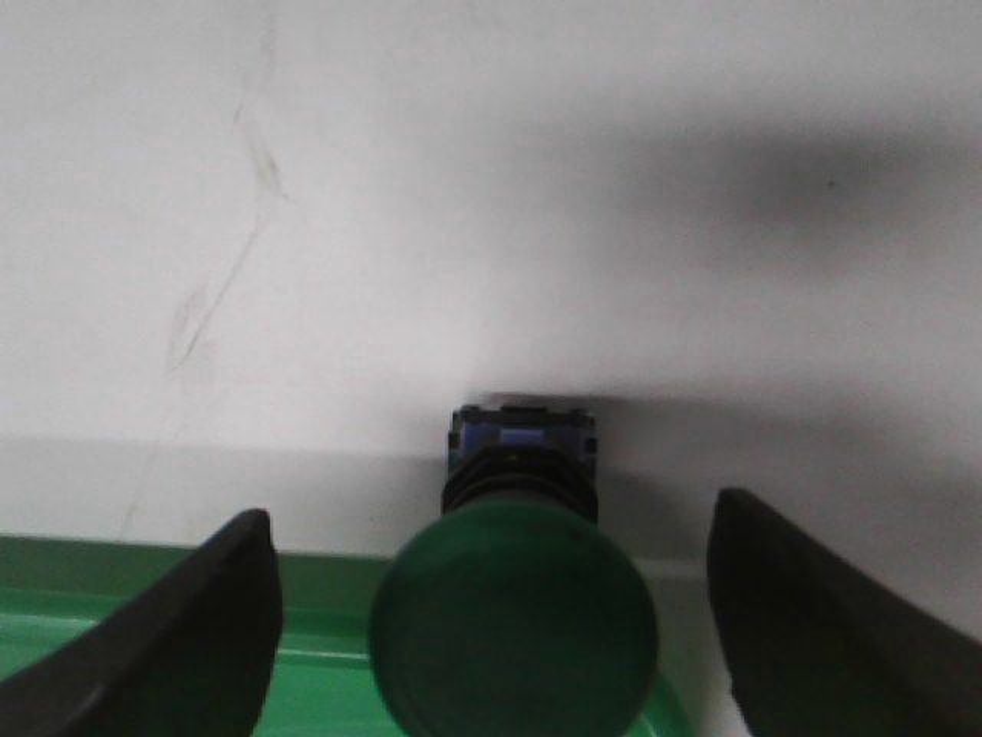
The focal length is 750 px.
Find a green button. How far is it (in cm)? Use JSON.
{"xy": [513, 618], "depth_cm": 9.8}
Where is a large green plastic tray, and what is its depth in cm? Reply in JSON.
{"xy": [59, 584], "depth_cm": 15.9}
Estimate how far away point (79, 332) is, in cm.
17.7
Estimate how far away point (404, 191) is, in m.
0.169
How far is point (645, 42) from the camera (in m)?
0.163
